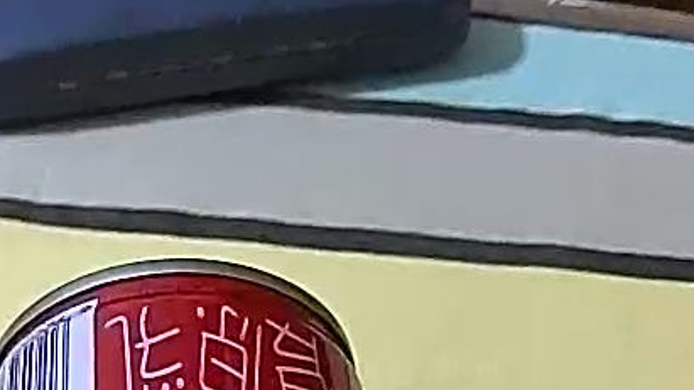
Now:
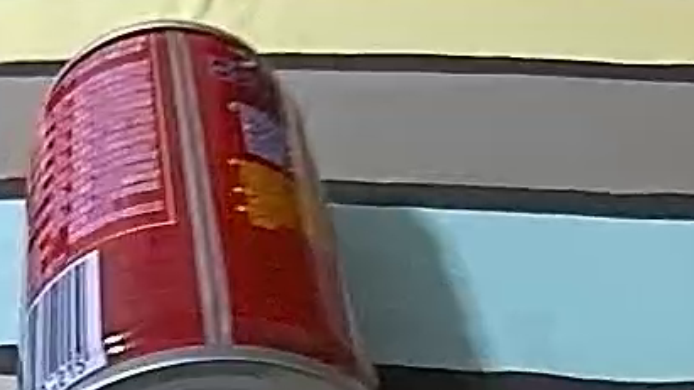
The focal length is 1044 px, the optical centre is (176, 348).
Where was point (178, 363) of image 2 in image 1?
out of view
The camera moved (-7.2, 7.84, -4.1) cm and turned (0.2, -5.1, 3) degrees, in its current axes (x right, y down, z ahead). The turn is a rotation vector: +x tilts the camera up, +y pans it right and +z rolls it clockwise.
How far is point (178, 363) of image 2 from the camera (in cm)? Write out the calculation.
Match in image 1: out of view, so can't triangulate
Depth by eye ≈ 12.0 cm
